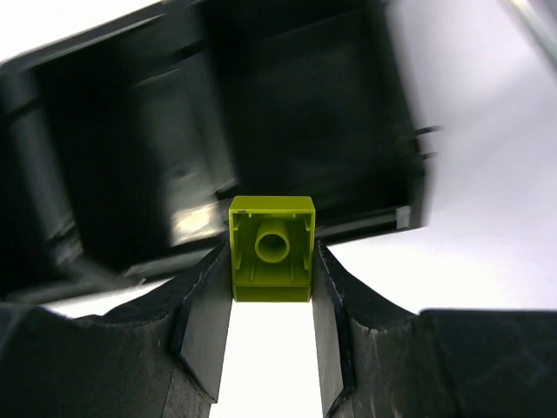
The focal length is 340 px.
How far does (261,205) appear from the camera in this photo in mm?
141

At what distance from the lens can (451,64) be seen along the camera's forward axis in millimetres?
255

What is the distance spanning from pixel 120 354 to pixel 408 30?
0.28 meters

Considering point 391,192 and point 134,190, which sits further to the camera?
point 134,190

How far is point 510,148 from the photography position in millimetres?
254

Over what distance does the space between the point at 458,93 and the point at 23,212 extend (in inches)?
15.53

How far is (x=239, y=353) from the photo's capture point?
305 millimetres

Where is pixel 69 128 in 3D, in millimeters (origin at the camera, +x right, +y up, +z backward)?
(-159, 58, -250)

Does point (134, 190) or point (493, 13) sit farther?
point (134, 190)

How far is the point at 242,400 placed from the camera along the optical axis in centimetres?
30.9

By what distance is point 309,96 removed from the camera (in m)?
0.27

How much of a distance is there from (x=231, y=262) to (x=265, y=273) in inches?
0.64

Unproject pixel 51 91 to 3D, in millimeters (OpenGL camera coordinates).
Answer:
(-165, 82, -239)

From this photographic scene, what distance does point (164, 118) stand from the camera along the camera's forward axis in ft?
0.95

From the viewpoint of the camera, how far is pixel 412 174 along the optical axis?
0.652 feet

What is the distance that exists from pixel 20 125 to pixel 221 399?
0.27m

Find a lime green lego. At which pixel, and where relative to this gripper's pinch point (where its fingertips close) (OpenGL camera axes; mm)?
(271, 249), offset (-1, 1, 6)

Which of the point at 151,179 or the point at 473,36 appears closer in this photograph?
the point at 473,36
